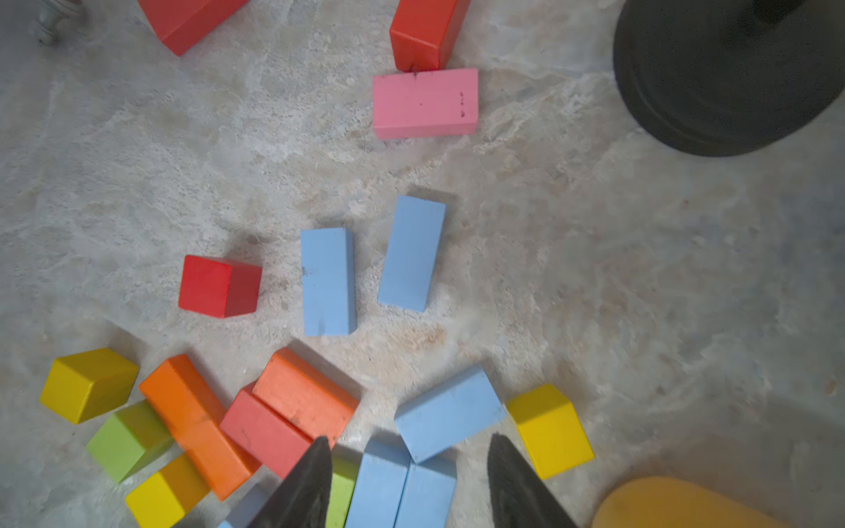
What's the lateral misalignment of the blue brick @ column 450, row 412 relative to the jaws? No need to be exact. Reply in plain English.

Taken left-right from the claw, the blue brick @ column 450, row 412 is located 22 mm right.

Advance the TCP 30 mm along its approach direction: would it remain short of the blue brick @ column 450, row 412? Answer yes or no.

yes

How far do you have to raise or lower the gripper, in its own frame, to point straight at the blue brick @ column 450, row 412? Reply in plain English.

The gripper's vertical error to the blue brick @ column 450, row 412, expressed in its own frame, is 55 mm down.

